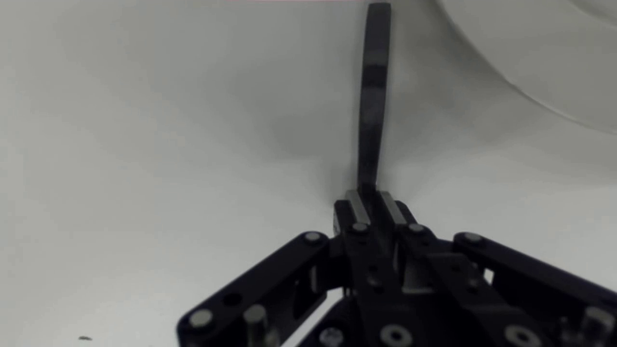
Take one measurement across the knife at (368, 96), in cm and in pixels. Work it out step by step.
True size: about 1.2 cm
Endpoints: (359, 96), (386, 98)
Size in the image = sqrt((386 - 359)^2 + (98 - 96)^2) = 27 px
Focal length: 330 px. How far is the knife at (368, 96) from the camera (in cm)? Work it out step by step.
Depth = focal length * true size / size in the image = 330 * 1.2 / 27 = 14.7 cm
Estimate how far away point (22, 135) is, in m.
0.165
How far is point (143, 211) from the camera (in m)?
0.175
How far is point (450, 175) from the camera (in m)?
0.164
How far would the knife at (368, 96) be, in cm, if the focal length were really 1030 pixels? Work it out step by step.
Depth = focal length * true size / size in the image = 1030 * 1.2 / 27 = 45.8 cm
